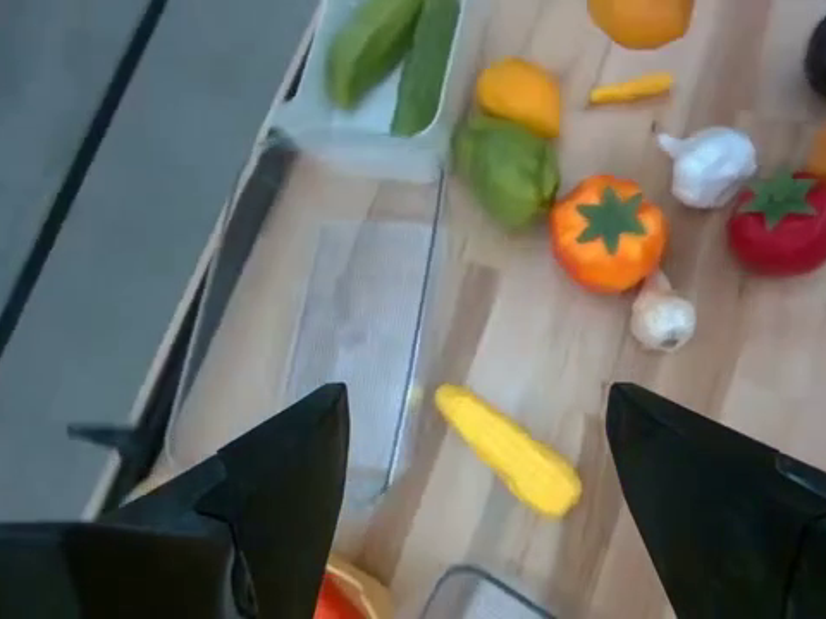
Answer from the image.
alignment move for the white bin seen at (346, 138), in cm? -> Go 7.0 cm to the left and 3.9 cm up.
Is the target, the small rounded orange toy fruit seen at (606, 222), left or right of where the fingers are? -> Right, I think.
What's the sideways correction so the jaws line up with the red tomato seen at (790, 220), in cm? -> I'd say 21.4 cm to the right.
